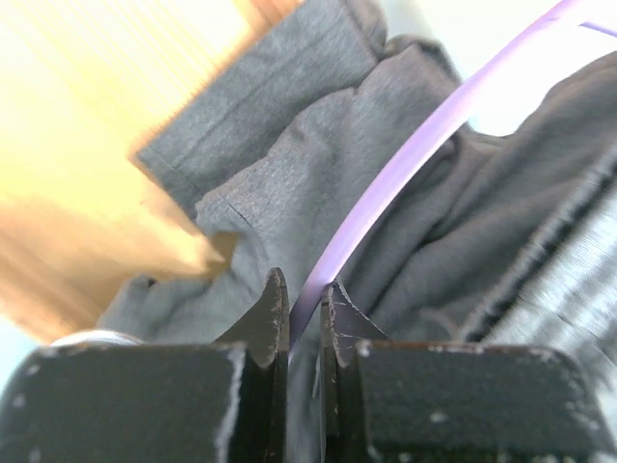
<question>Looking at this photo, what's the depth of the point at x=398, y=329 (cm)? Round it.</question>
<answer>24 centimeters.</answer>
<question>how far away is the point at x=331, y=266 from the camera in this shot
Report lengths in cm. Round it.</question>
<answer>12 centimeters.</answer>
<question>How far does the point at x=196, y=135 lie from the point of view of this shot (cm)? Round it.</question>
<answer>24 centimeters.</answer>
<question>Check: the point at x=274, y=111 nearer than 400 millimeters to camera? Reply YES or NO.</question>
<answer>YES.</answer>
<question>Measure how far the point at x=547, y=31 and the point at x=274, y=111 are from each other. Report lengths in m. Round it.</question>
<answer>0.17 meters.</answer>
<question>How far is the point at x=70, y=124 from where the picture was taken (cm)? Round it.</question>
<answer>21 centimeters.</answer>
